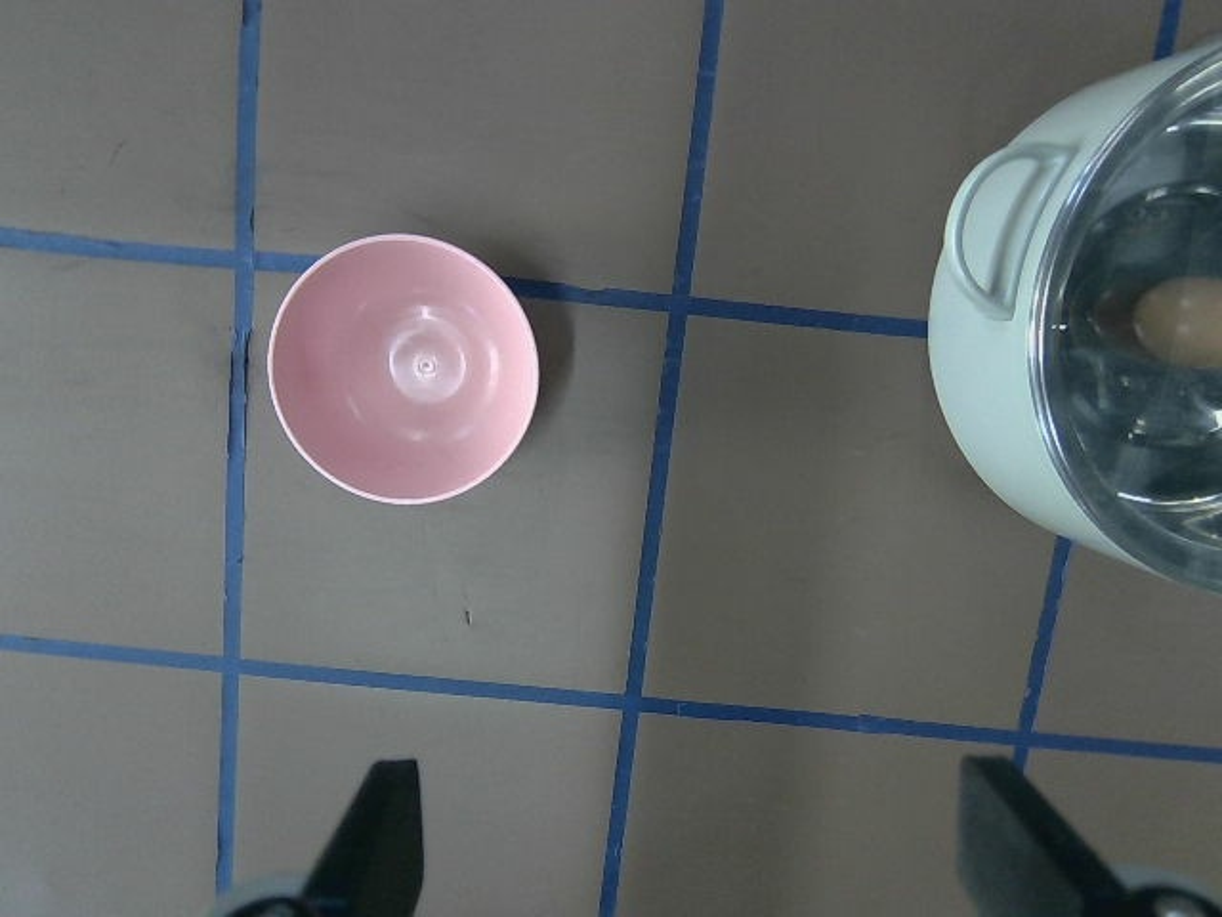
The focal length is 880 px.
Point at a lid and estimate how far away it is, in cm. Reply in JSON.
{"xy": [1127, 329], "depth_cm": 44.2}
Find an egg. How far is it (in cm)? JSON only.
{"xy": [1177, 314], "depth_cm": 42.6}
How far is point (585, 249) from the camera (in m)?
0.482
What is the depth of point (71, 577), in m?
0.515
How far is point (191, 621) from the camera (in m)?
0.520
